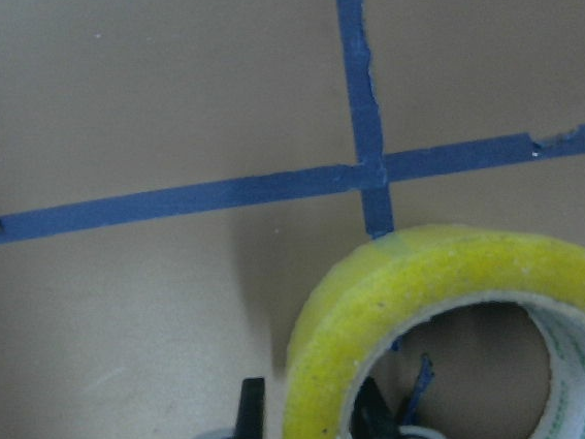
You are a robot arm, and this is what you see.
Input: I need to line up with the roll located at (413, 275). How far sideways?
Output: Right: 23 mm.
